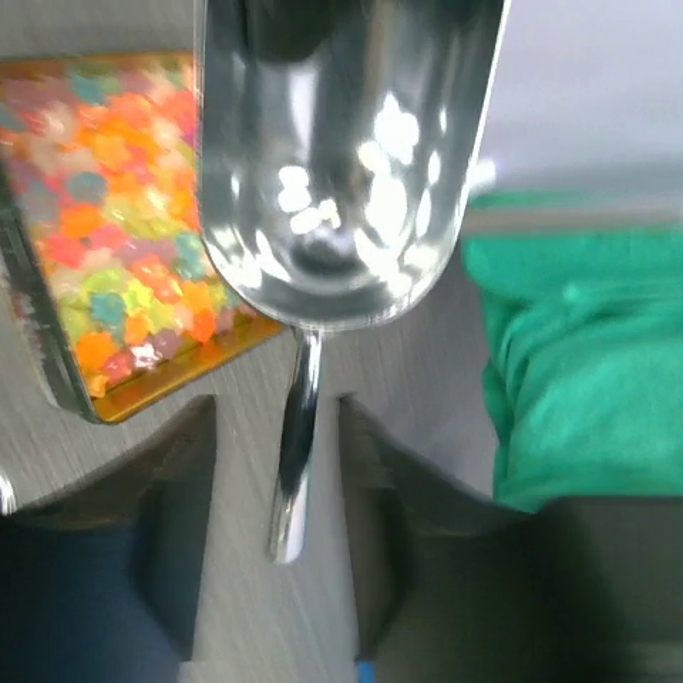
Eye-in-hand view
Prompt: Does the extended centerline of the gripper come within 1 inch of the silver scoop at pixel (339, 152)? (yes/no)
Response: no

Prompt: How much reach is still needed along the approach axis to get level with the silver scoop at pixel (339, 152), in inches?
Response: 1.0 inches forward.

